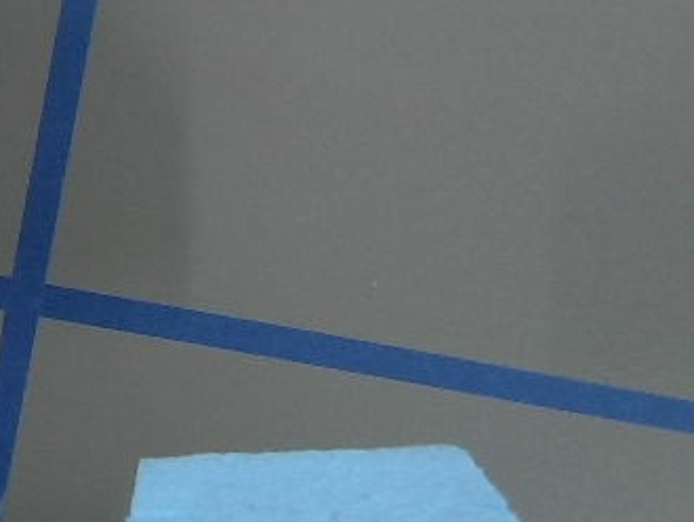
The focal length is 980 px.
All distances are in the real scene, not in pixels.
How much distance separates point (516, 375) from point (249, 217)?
95 millimetres

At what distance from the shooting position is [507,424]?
30.7 cm

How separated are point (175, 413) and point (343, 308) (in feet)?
0.19

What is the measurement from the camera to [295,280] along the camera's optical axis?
29.2cm

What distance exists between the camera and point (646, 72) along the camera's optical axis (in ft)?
0.98

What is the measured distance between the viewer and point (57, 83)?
0.28 m

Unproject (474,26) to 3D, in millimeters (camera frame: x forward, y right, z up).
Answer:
(291, 38, 70)

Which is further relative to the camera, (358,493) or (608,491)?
(608,491)

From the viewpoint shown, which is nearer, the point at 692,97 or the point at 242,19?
the point at 242,19

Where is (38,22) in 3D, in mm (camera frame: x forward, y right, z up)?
(273, -89, 69)

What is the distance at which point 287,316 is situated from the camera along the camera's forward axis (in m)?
0.29

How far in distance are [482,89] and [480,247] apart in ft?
0.15

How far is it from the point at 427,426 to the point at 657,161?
0.348 feet

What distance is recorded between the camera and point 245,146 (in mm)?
285

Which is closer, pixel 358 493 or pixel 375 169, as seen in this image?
pixel 358 493

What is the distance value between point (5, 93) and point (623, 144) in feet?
0.61

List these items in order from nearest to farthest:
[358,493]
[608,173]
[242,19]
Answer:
[358,493] → [242,19] → [608,173]

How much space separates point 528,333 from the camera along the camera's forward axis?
0.30 meters

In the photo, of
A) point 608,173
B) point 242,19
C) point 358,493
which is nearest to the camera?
point 358,493

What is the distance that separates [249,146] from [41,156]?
2.40 inches

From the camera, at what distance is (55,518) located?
289mm

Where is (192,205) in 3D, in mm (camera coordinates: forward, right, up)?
(285, -46, 16)

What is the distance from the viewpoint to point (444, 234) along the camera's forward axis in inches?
11.70
